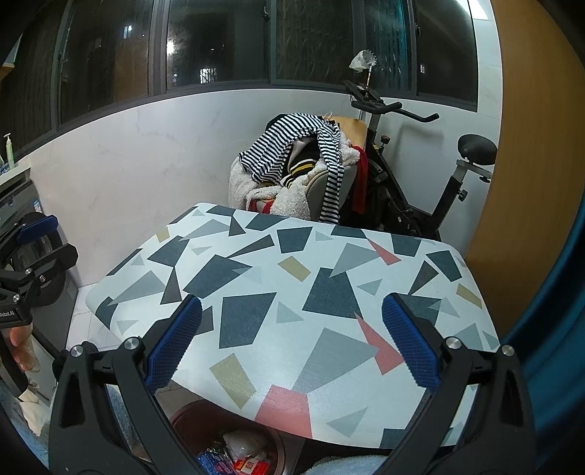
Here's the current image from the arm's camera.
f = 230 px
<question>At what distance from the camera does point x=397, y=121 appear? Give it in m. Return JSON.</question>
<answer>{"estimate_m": 1.234}</answer>
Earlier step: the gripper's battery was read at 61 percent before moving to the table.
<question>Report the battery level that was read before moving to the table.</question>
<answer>The battery level was 61 percent.</answer>
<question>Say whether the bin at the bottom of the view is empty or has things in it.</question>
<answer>The bin has things in it.</answer>
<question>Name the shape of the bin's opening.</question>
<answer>round</answer>
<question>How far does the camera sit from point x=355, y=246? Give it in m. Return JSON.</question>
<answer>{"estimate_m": 0.607}</answer>
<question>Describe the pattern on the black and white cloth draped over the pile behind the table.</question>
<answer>stripes</answer>
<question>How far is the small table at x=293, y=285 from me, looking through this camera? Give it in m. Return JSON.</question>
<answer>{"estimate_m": 0.482}</answer>
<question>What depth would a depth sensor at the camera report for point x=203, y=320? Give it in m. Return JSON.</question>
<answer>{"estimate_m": 0.391}</answer>
